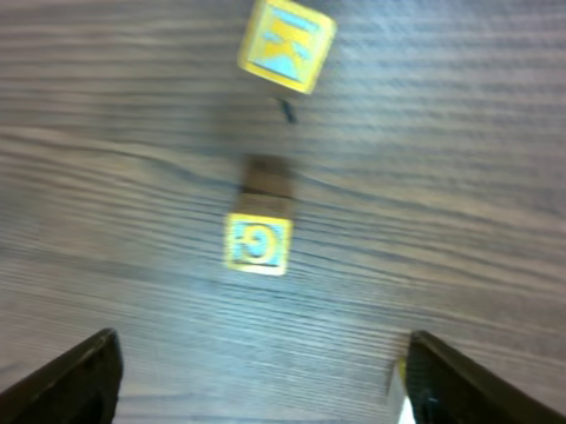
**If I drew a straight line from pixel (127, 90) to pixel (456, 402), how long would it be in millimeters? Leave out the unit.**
187

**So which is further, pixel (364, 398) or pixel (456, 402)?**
pixel (364, 398)

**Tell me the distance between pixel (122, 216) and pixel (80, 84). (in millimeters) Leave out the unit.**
73

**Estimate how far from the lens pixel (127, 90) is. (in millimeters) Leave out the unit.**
188

